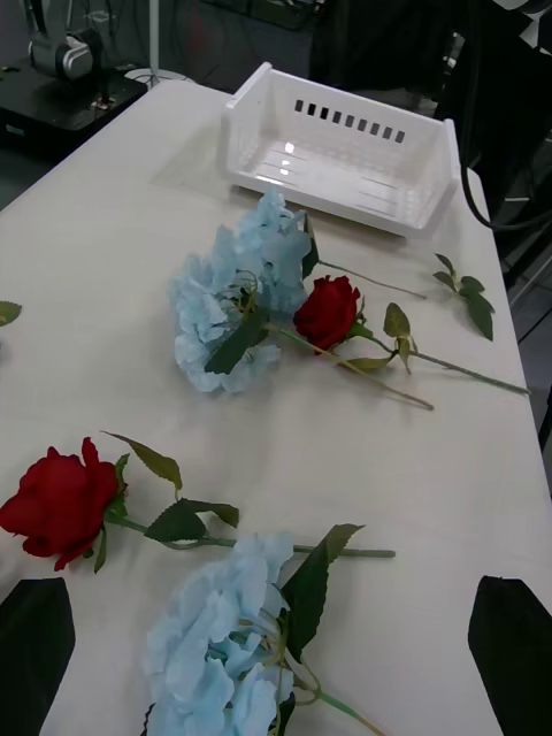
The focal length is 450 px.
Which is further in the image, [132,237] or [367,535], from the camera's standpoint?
[132,237]

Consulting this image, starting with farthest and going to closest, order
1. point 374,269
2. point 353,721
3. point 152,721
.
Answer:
point 374,269, point 353,721, point 152,721

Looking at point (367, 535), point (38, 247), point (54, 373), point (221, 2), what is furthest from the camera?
point (221, 2)

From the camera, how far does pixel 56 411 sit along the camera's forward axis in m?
0.423

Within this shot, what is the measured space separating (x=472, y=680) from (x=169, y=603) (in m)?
0.242

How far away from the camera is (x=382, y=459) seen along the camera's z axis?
1.510 ft

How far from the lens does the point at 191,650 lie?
27.2 cm

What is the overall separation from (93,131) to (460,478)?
6.947 feet

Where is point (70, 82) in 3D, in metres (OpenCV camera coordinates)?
(-0.930, -1.314, 2.044)

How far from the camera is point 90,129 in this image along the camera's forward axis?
192.8 centimetres

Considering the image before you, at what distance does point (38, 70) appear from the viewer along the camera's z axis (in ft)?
6.564

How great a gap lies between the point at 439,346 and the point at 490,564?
0.274 metres

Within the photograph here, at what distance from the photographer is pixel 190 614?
300 millimetres

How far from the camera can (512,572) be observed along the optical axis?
0.410 m

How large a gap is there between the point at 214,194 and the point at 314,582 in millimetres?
600

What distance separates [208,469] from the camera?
0.416 meters

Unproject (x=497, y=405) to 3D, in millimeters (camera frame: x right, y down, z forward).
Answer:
(269, 45, 540)

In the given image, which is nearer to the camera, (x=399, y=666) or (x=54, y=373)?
(x=399, y=666)

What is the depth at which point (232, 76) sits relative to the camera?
3.118 m

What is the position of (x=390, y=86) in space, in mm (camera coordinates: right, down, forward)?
(505, -1220, 1932)

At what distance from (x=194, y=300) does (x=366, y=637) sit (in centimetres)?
32.7

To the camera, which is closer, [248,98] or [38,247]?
[38,247]

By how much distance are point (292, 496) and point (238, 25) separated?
4.664 meters
